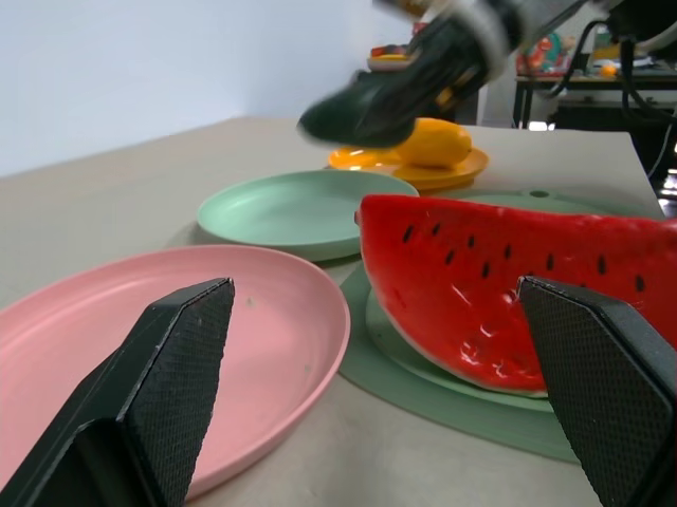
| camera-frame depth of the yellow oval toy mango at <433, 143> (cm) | 47 |
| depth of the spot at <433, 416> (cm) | 17 |
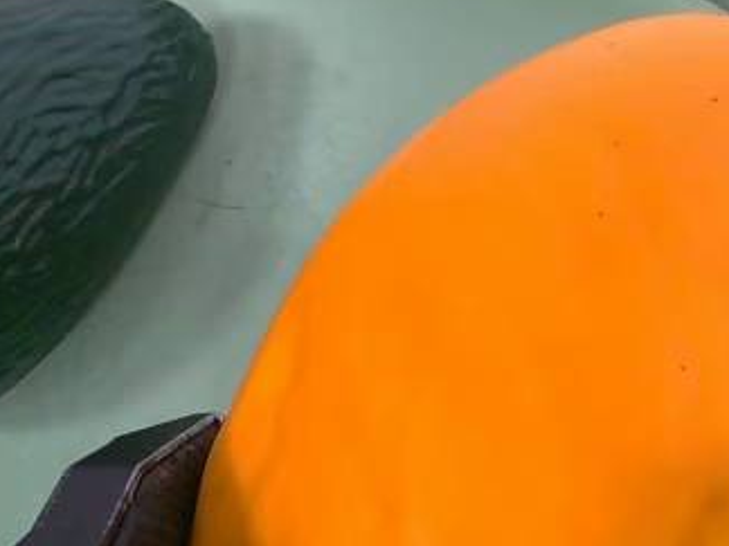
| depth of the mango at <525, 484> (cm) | 6 |
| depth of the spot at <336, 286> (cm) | 8 |
